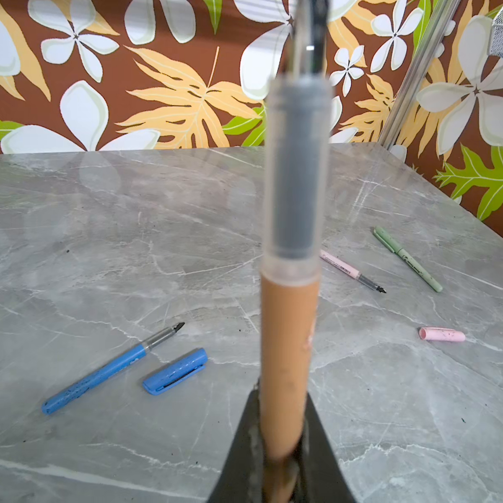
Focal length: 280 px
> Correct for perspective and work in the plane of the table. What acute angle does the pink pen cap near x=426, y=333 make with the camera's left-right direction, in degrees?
2 degrees.
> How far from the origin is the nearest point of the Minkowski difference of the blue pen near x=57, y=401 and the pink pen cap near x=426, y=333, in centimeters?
28.5 cm.
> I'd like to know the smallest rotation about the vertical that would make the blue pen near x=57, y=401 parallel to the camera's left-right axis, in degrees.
42 degrees.
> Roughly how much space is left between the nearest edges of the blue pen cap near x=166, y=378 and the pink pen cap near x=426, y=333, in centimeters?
26.0 cm.
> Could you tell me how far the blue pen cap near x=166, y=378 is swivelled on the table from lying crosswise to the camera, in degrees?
32 degrees.
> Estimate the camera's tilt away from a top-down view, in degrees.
46 degrees.
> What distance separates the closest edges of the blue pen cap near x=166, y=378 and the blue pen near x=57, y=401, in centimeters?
2.2 cm.
